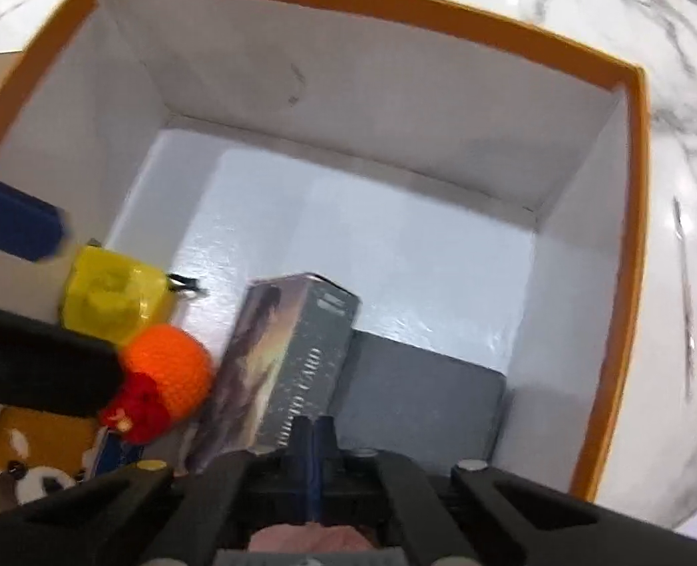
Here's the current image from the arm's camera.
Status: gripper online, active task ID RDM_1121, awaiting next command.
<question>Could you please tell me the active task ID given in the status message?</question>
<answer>RDM_1121</answer>
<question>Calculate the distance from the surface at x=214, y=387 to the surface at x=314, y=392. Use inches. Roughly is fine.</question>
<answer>2</answer>
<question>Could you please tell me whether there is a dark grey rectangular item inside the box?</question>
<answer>Yes, there is a dark grey rectangular item inside the box.</answer>
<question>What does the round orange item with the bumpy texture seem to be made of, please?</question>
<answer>Knitted or crocheted yarn</answer>
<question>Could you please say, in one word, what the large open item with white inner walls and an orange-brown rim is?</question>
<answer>Box</answer>
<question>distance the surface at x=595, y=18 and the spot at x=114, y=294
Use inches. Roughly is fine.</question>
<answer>14</answer>
